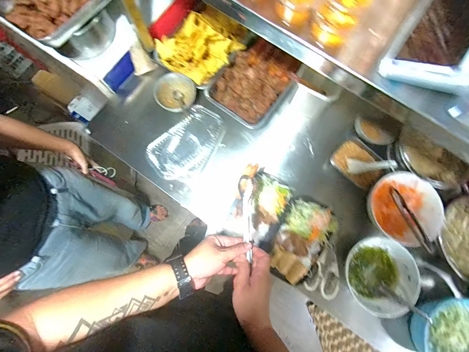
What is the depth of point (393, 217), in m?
0.56
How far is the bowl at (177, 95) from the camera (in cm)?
67.0
